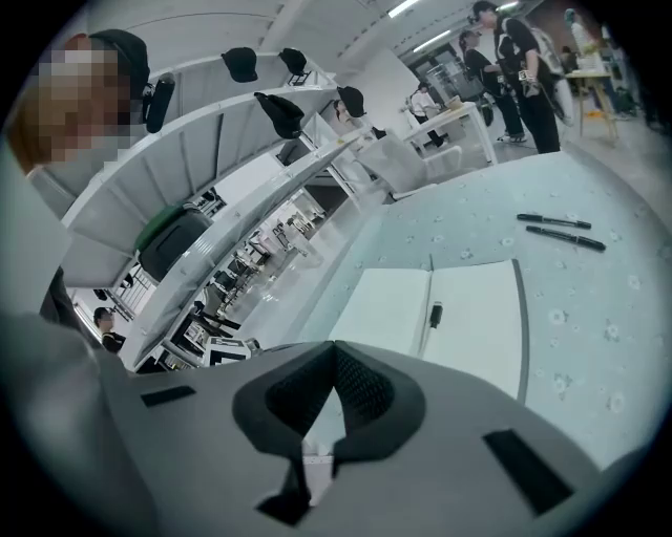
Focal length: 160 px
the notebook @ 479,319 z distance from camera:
6 inches
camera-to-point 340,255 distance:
26 inches
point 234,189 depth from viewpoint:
157 inches
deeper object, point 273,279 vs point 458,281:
point 273,279
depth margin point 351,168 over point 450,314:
50 inches
